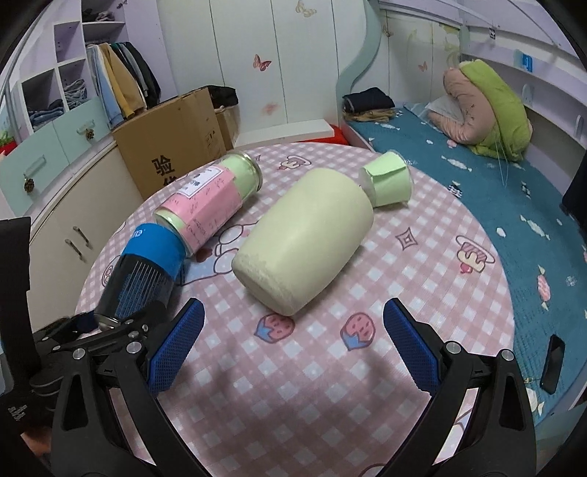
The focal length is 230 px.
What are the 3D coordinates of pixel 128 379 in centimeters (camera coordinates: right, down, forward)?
(-5.3, 4.6, 4.6)

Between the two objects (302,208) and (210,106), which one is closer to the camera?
(302,208)

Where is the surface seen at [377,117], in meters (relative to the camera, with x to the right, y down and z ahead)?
(0.531, -0.760, 1.227)

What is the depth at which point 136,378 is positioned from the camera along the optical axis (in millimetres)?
48

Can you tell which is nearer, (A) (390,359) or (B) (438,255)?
(A) (390,359)

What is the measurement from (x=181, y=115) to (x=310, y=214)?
35.48 inches

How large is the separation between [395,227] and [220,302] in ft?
0.641

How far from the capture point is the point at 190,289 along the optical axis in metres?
0.210

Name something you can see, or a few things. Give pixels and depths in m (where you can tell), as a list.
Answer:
- pink checked cloth (330, 385): 0.133 m
- cardboard box (172, 146): 0.845 m
- plush toy (484, 110)
- phone (552, 363)
- can (209, 205): 0.224 m
- teal cover (477, 190): 0.677 m

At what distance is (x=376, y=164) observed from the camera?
228 mm

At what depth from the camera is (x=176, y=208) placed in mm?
204

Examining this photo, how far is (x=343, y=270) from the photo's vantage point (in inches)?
7.97

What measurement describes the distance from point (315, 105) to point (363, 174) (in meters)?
1.487

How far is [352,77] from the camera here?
1.267 m

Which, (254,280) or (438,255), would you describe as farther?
(438,255)

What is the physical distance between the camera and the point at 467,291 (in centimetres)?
15.9

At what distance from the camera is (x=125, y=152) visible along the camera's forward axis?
0.808m

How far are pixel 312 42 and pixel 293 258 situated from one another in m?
1.624
